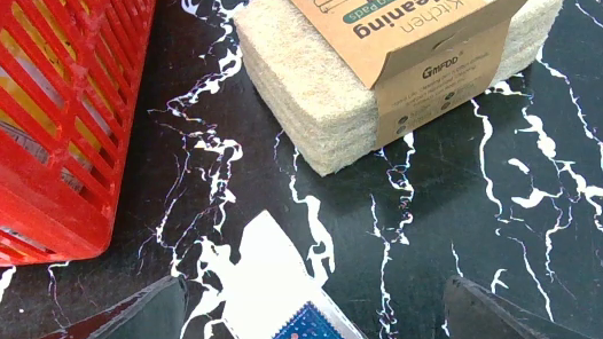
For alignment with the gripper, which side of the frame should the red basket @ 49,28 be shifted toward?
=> Right
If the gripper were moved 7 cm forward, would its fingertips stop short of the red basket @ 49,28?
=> Yes
